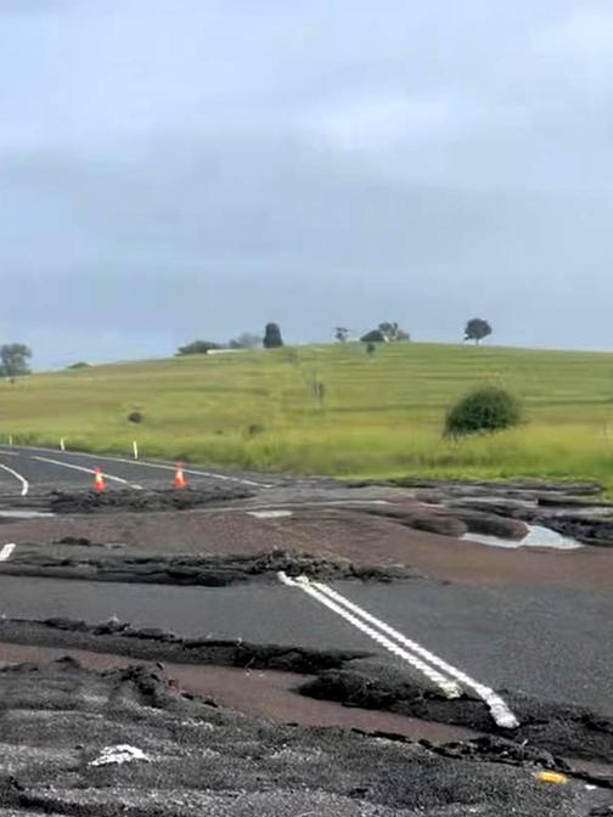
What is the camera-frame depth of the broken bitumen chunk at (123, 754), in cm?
680.1
